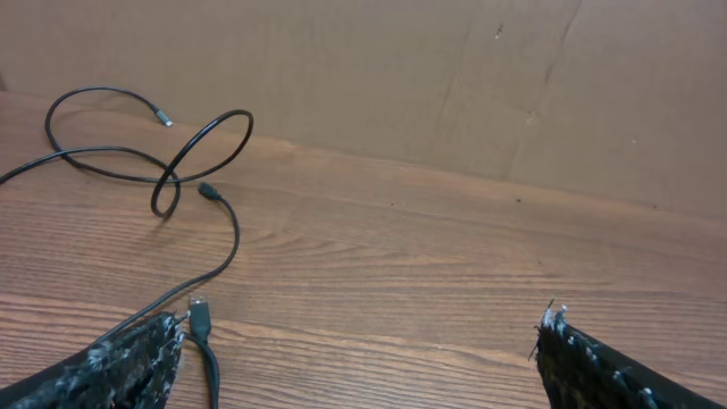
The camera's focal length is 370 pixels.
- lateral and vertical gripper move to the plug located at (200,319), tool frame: 12.4 centimeters to the left / 12.8 centimeters down
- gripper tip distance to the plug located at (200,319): 22.7 centimeters
